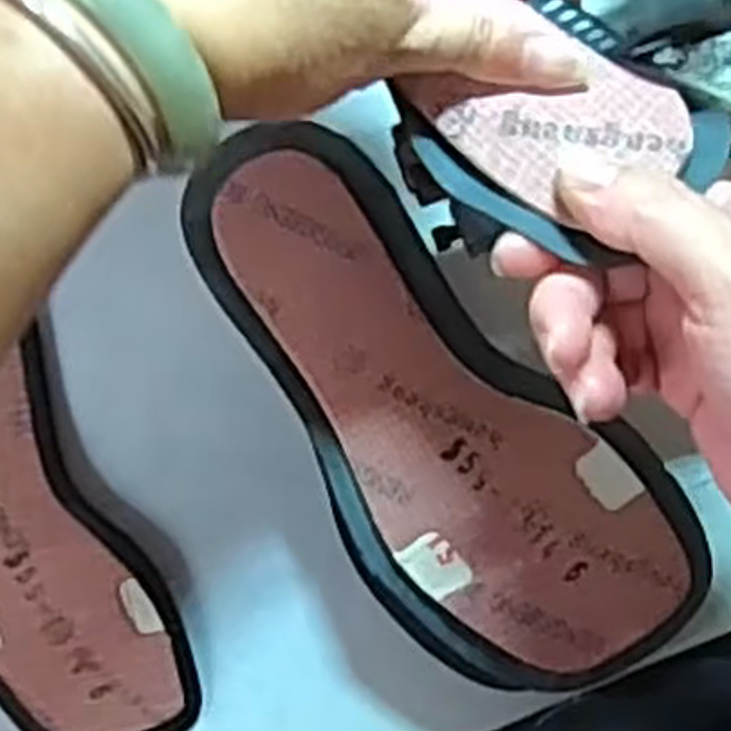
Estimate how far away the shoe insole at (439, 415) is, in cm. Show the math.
Endpoints: (186, 183), (650, 658)
True size ≈ 24.8 cm
Size in the image = √((650 - 186)² + (658 - 183)²) = 664 px
Focal length ≈ 1260 px
Depth = focal length × true size / size in the image = 1260 × 24.8 / 664 = 47.1 cm
